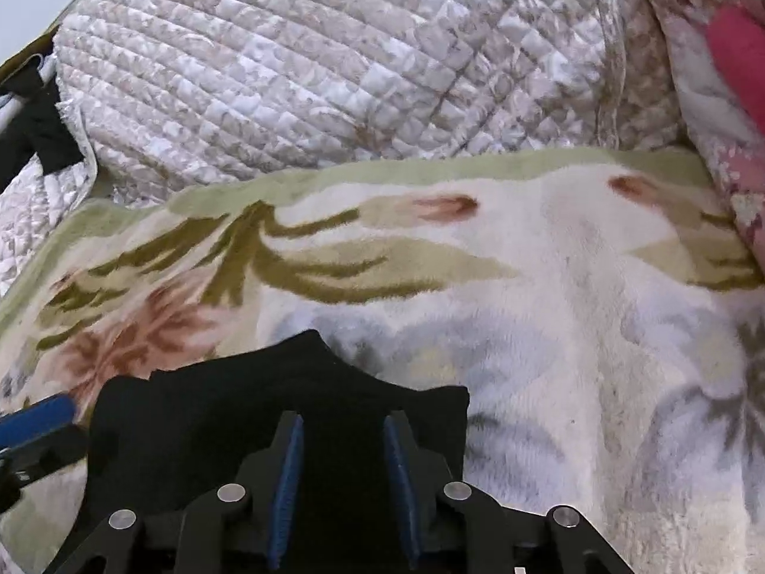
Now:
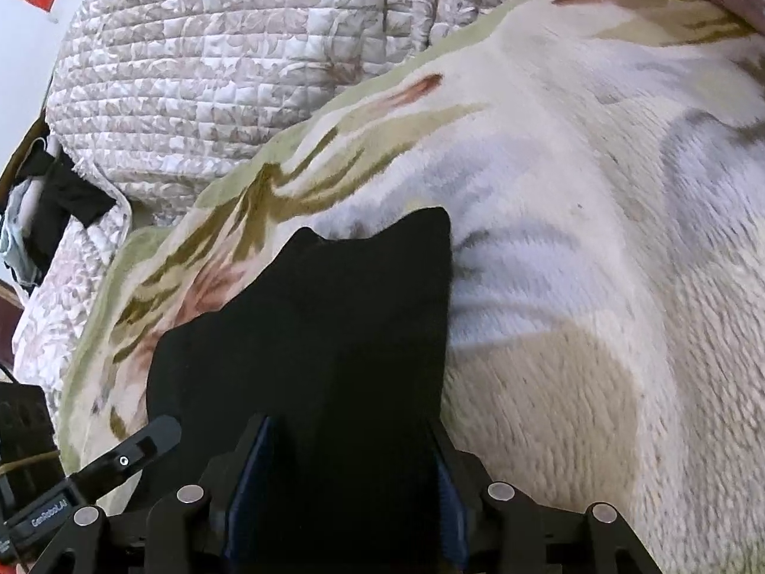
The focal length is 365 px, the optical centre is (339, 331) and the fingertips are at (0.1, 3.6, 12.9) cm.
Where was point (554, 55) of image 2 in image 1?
[597, 257]
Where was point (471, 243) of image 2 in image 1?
[480, 424]
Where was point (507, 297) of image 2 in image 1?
[502, 491]
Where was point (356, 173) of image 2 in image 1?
[372, 282]
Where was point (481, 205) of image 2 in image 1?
[495, 389]
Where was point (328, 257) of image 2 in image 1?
[347, 384]
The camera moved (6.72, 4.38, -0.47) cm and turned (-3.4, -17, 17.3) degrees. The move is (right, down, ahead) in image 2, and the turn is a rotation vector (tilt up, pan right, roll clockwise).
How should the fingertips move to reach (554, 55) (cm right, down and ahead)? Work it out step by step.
In image 1: (597, 257)
Lens distortion: large, but it mostly cancels out here
With the camera's turn undone = (597, 257) rotated by (3.4, 17, -17.3) degrees = (763, 87)
Parallax in x = 763 - 554 = 209 px
Pixels from centre = 763 - 339 = 424 px
Depth = (focal length * move right - pixels from centre * move ahead) / parallax = (365 * 6.72 - 424 * (-0.47)) / 209 = (2452.8 - (-199.28)) / 209 = 2652.08 / 209 = 12.7 cm
Right of the camera: about 11.5 cm
Down from the camera: about -14.8 cm
From the fingertips = (right, down, depth) - fingertips = (11.5, -14.8, 12.7) - (0.1, 3.6, 12.9) = (11.4, -18.4, -0.2) cm
Between the fingers? no
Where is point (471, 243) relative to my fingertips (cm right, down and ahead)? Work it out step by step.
In image 1: (480, 424)
Lens distortion: small
With the camera's turn undone = (480, 424) rotated by (3.4, 17, -17.3) degrees = (645, 345)
Parallax in x = 645 - 471 = 174 px
Pixels from centre = 645 - 339 = 306 px
Depth = (focal length * move right - pixels from centre * move ahead) / parallax = (365 * 6.72 - 306 * (-0.47)) / 174 = (2452.8 - (-143.82)) / 174 = 2596.62 / 174 = 14.9 cm
Right of the camera: about 5.8 cm
Down from the camera: about -3.8 cm
From the fingertips = (right, down, depth) - fingertips = (5.8, -3.8, 14.9) - (0.1, 3.6, 12.9) = (5.7, -7.4, 2.0) cm
Between the fingers? no
